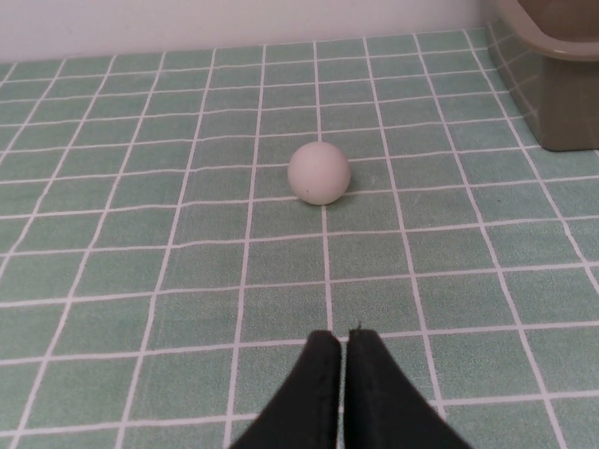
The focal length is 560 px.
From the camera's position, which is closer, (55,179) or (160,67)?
(55,179)

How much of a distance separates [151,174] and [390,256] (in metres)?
0.18

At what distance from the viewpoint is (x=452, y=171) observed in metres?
0.39

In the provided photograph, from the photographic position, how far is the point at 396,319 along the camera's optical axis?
29.4 cm

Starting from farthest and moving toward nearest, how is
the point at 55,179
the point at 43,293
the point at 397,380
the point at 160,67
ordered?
1. the point at 160,67
2. the point at 55,179
3. the point at 43,293
4. the point at 397,380

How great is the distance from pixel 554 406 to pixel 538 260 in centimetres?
9.6

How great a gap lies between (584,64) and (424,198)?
125 mm

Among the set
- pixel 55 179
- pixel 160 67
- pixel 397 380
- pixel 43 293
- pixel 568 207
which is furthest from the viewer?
pixel 160 67

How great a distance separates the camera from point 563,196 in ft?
1.19

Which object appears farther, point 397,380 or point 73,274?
point 73,274

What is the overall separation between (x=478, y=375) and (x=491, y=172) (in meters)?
0.17

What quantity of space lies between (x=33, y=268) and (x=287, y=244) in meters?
0.15

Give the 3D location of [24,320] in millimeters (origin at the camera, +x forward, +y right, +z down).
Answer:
(308, -145, 51)

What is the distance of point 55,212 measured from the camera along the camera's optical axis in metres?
0.38

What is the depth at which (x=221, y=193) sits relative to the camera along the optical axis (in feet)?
1.26

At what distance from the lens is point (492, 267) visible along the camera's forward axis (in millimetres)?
318

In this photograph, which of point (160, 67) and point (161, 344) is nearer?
point (161, 344)

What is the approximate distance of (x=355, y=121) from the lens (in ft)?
1.46

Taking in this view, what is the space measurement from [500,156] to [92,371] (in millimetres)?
297

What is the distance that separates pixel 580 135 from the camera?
0.38 m

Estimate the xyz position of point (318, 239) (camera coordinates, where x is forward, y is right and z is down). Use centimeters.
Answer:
(34.4, 1.2, 0.9)

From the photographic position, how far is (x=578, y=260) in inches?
12.52

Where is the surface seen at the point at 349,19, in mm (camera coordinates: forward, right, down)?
(547, 48, -199)
